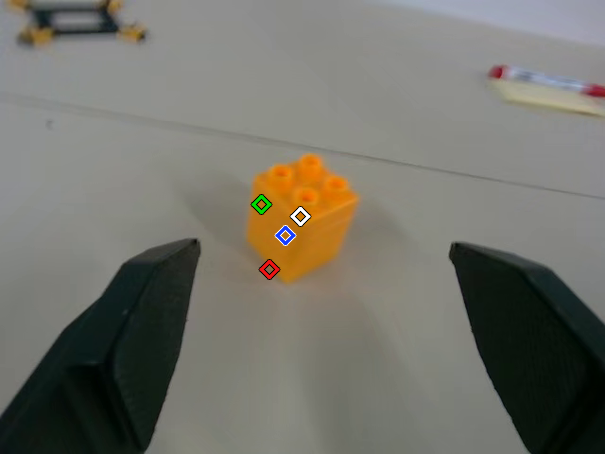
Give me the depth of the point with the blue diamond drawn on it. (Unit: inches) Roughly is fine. 6 inches.
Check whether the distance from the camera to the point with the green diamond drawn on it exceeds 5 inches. Yes.
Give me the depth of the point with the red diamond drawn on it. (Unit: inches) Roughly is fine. 7 inches.
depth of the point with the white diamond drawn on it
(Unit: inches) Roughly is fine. 6 inches.
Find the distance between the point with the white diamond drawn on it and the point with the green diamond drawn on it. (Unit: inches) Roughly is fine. 1 inch.
